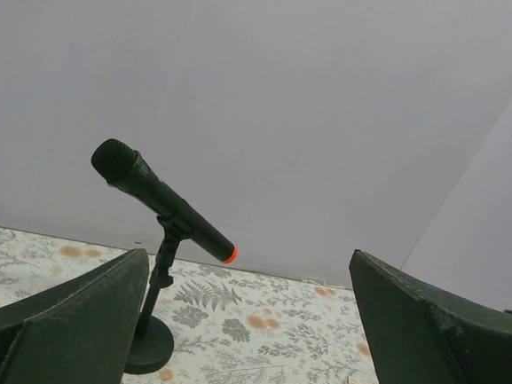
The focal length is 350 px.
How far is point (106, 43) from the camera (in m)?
0.596
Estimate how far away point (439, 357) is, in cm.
8.0
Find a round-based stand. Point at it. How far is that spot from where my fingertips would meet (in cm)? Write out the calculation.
Where the fingertips would meet: pixel (249, 258), depth: about 14.9 cm
Round-based stand: pixel (152, 349), depth: about 51.5 cm
Ahead = object depth - fingertip depth = 51.5 - 14.9 = 36.6 cm
Right of the fingertips: about -14.8 cm
Down from the fingertips: about 18.1 cm
Distance = sqrt(ahead^2 + right^2 + down^2) = sqrt(36.6^2 + (-14.8)^2 + 18.1^2) = 43.4 cm
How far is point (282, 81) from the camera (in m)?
0.713
